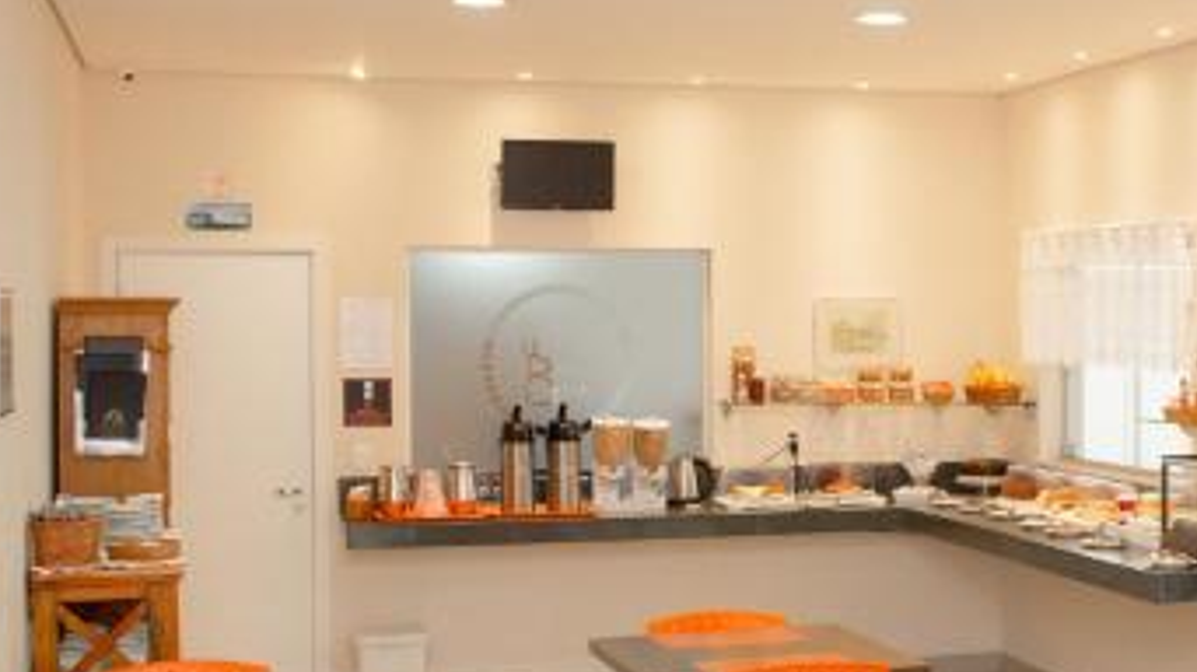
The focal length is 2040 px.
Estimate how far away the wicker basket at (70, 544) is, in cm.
572.3
